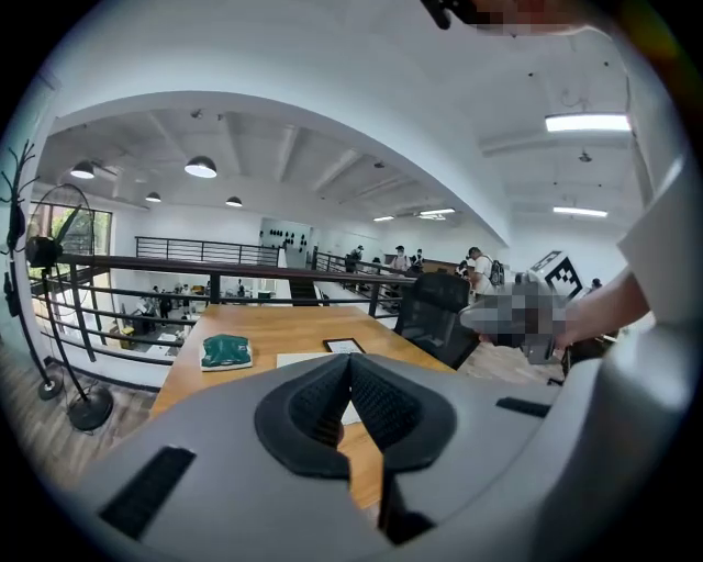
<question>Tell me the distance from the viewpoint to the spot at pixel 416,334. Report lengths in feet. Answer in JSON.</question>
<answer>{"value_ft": 3}</answer>
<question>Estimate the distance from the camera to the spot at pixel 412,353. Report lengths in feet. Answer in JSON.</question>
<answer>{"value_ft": 2}</answer>
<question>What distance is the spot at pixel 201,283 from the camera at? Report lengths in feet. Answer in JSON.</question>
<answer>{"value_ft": 14}</answer>
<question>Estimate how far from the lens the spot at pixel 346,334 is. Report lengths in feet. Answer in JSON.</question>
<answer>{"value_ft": 3}</answer>
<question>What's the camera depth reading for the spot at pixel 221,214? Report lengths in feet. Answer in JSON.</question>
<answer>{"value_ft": 16}</answer>
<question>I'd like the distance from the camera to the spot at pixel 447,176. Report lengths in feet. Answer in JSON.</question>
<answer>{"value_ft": 6}</answer>
